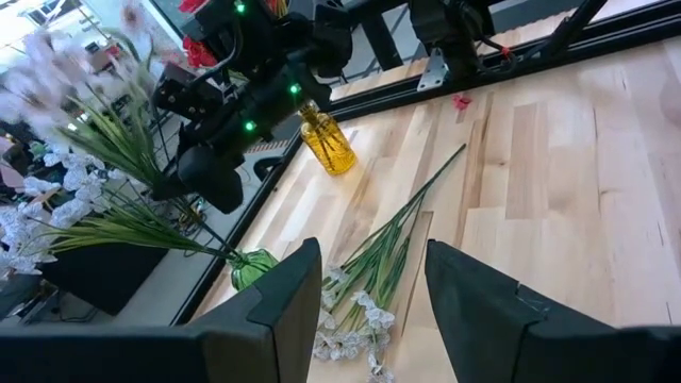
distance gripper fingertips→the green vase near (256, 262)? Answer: 38.8 centimeters
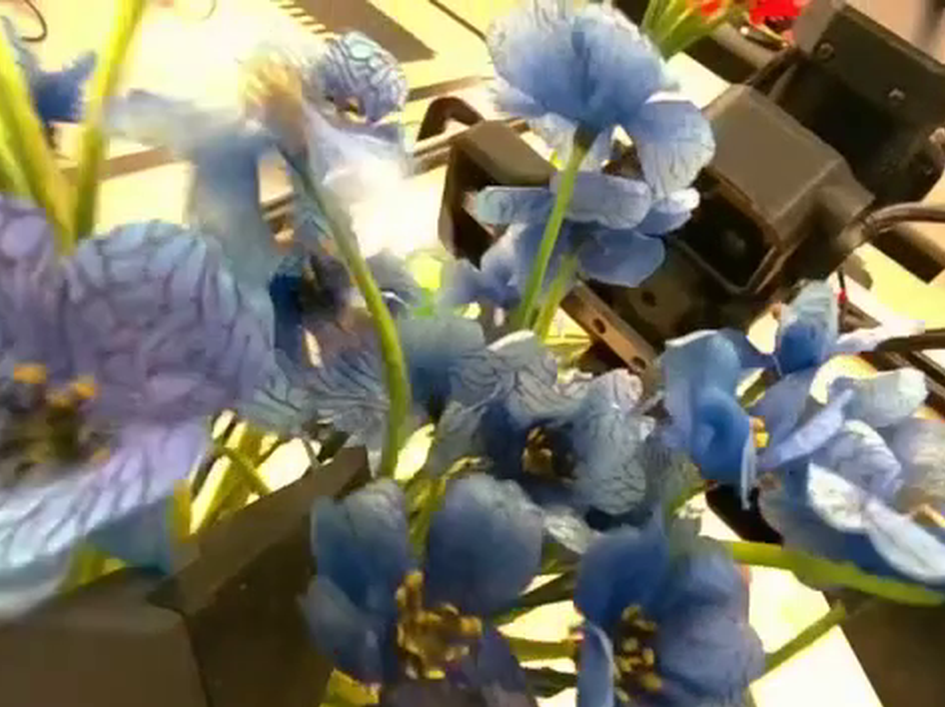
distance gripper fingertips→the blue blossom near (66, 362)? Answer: 7.5 centimeters
